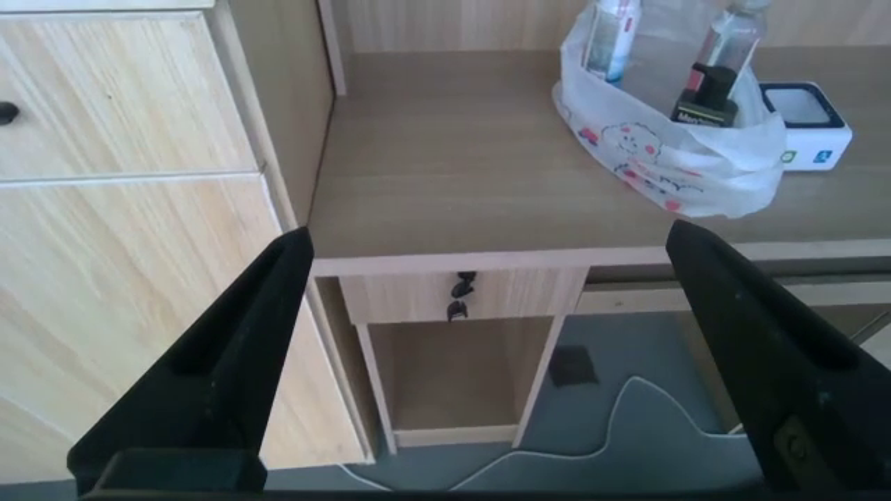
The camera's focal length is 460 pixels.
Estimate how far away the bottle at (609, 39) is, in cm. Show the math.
True span ~ 4.9 cm
Opposite edges: (589, 36), (631, 43)
Span in pixels = sqrt((631 - 589)**2 + (43 - 36)**2) = 43 px
Depth = focal length * true span / span in pixels = 460 * 4.9 / 43 = 52.4 cm
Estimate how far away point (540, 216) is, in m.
0.509
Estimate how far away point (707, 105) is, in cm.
48.3
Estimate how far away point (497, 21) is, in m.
0.716
